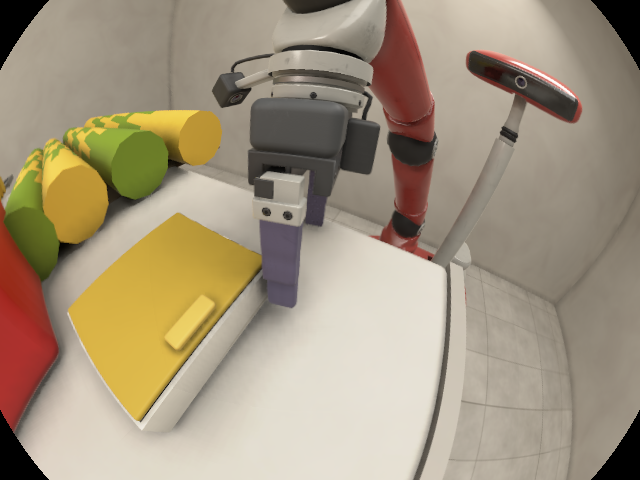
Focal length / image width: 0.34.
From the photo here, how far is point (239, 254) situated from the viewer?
5.68 inches

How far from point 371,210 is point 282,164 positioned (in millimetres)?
1492

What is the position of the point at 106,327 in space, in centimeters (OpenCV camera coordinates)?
(-13.1, 5.4, 8.0)

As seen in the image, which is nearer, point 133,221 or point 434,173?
point 133,221

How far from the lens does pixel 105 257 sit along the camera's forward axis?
0.16 metres

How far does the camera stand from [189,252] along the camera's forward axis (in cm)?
13.8

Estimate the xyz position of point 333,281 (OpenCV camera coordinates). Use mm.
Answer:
(12, 38, 197)

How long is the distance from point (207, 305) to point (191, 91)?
90.34 inches

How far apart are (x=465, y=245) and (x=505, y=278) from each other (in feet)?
3.89

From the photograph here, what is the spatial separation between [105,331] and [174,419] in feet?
0.22

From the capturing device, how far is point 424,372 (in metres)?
0.14

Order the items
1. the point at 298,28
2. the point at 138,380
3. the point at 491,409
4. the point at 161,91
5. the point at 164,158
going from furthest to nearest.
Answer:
the point at 161,91 → the point at 491,409 → the point at 164,158 → the point at 298,28 → the point at 138,380

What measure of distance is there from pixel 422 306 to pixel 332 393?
0.12 meters

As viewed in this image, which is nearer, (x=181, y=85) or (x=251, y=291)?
(x=251, y=291)

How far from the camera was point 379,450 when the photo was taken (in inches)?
3.62

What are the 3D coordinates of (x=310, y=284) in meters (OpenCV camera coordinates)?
(-0.008, 0.040, 0.191)

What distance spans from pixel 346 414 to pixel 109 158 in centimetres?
37.4

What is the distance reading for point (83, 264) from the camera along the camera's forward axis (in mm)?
146

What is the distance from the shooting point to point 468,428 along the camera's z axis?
0.56 m

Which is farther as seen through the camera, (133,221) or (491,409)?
(491,409)

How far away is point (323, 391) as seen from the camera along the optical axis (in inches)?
4.87

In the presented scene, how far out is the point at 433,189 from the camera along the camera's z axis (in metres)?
1.24

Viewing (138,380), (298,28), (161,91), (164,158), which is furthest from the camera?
(161,91)
